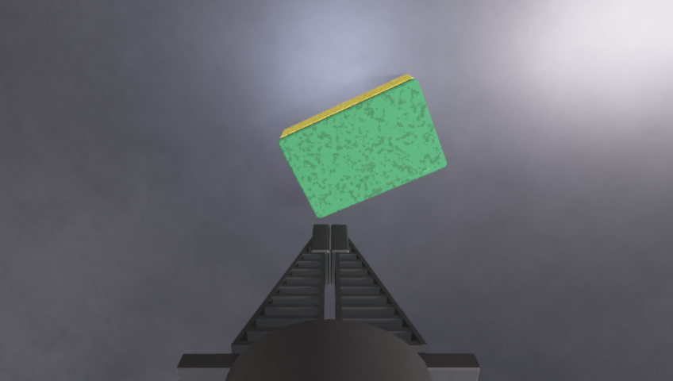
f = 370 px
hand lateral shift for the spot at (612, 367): 0.29 m right.
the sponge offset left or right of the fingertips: 0.02 m right.
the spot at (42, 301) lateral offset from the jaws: 0.26 m left.
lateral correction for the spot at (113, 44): Left.
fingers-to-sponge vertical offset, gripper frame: 0.02 m up.
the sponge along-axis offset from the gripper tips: 0.09 m.
